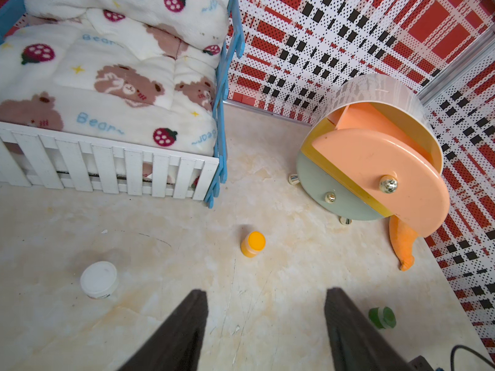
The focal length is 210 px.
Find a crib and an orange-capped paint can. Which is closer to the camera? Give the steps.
Crib: at (74, 144), depth: about 22.9 cm
Orange-capped paint can: at (254, 242), depth: about 33.8 cm
Compare the depths: 22.9 < 33.8
Closer: crib
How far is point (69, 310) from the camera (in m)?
0.233
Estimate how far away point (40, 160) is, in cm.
23.9
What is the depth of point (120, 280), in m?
0.266
